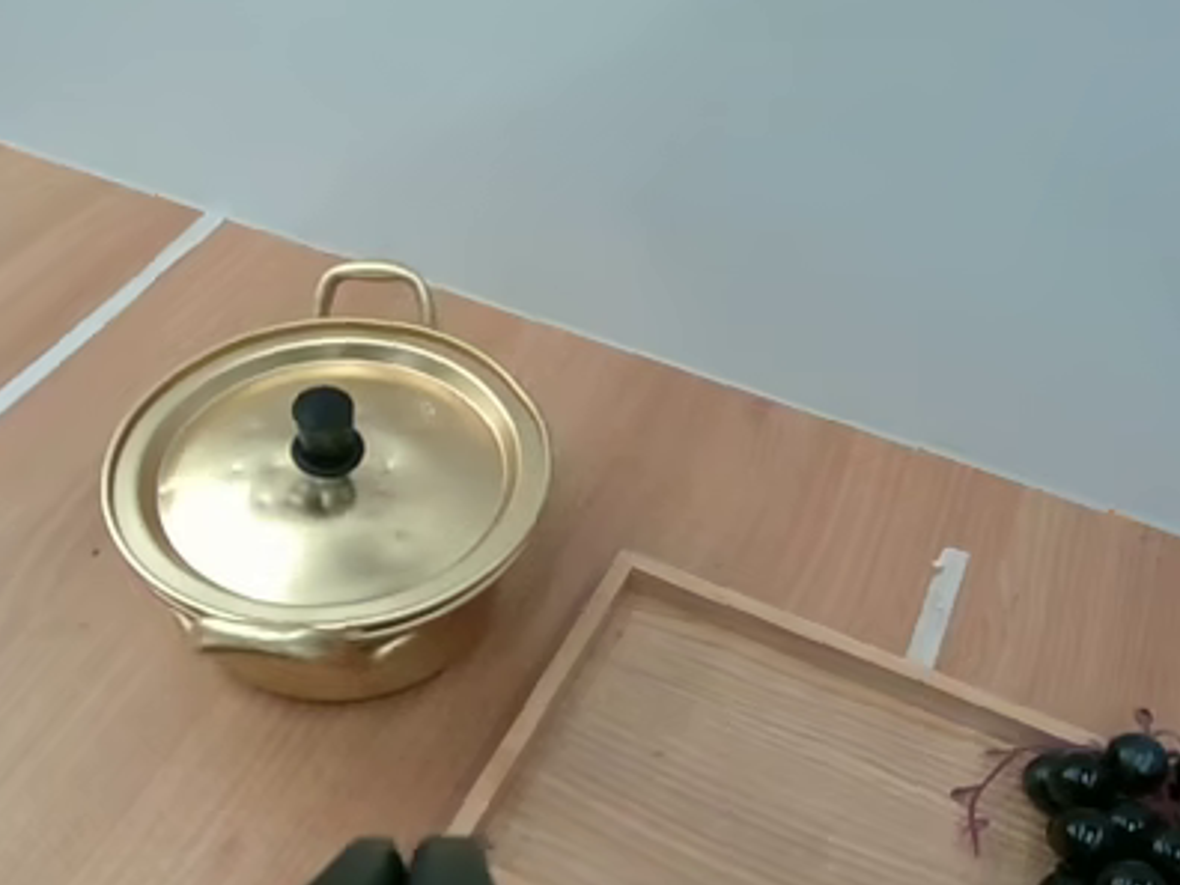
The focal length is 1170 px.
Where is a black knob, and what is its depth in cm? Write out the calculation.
Location: (329, 445)
Edge pixels: (327, 388), (327, 478)
Size in the image = 478 - 388 = 90 px
Real size ≈ 3.4 cm
Distance = focal length · real size / size in the image = 1170 · 3.4 / 90 = 44.2 cm
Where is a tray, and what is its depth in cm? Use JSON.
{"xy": [710, 809], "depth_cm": 42.9}
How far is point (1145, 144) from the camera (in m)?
0.43
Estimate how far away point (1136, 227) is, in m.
0.45
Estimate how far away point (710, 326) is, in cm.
57.8
